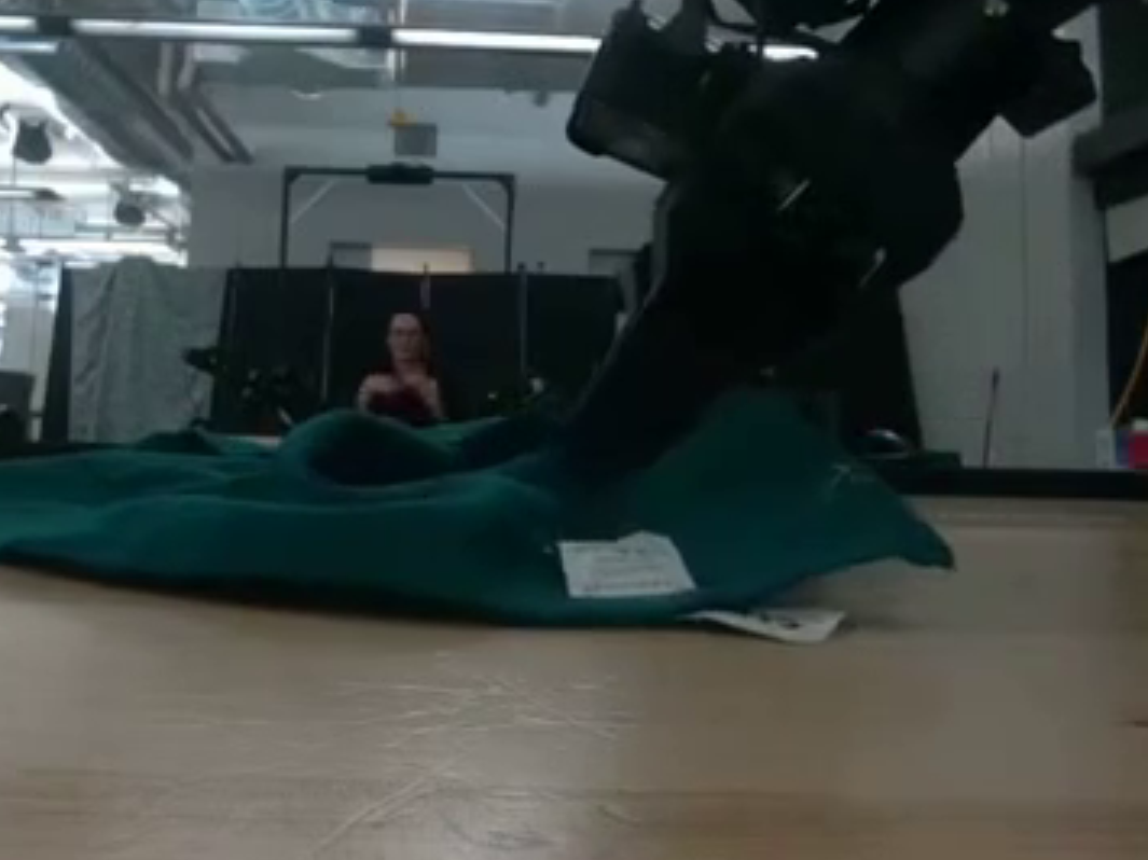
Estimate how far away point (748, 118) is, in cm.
25.4
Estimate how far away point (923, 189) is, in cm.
24.9
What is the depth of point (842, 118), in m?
0.25
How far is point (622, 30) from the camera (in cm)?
32.0
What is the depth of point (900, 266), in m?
0.25
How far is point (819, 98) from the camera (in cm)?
25.3
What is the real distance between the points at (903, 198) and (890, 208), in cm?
0.4
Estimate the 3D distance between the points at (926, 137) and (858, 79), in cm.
2.8
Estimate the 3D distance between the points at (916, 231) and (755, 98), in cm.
4.9
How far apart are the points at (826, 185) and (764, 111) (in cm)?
2.3
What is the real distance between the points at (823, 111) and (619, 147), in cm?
11.8
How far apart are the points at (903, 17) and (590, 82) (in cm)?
10.5
